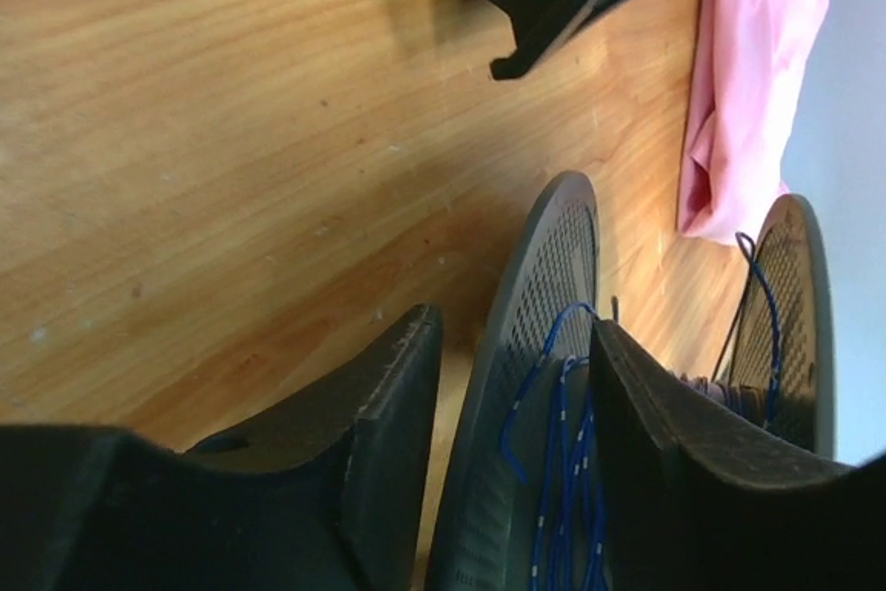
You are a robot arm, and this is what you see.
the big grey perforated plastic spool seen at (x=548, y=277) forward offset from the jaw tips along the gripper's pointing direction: 0.035 metres
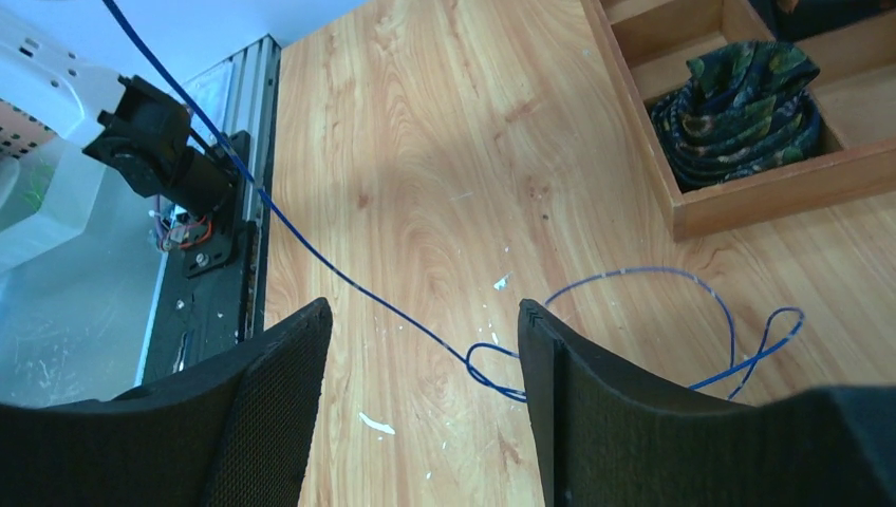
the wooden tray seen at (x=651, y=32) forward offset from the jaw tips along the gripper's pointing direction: 0.281 metres
